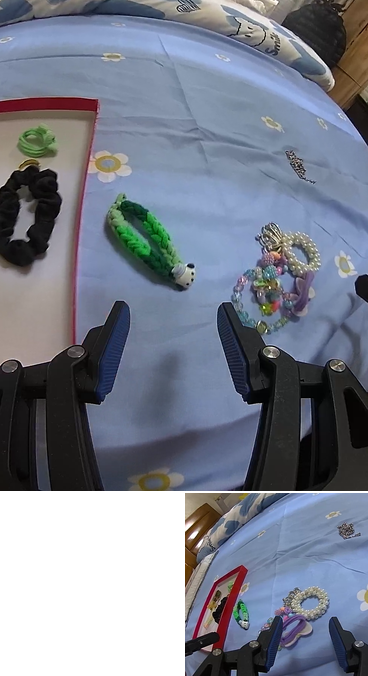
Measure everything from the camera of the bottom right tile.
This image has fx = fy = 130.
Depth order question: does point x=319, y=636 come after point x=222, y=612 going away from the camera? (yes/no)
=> no
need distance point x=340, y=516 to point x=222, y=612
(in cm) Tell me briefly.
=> Roughly 41.9 cm in a straight line.
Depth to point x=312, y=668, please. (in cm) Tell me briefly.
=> 12.8 cm.
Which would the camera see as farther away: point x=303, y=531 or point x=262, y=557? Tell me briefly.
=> My answer is point x=262, y=557.
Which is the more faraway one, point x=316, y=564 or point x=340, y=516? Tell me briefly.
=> point x=340, y=516
